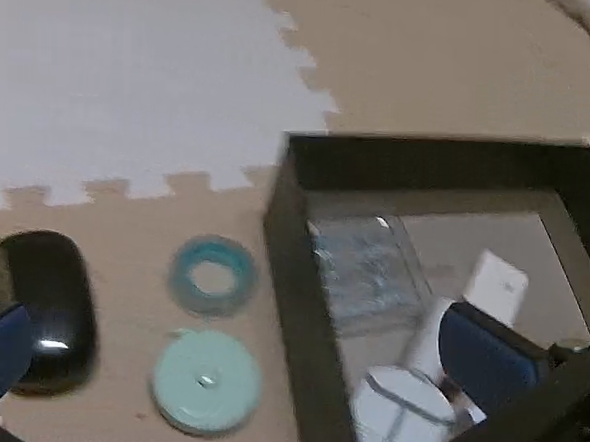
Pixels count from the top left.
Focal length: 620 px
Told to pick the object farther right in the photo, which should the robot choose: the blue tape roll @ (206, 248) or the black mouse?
the blue tape roll

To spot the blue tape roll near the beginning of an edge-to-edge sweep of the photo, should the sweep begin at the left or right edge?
left

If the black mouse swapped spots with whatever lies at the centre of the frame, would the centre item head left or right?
left

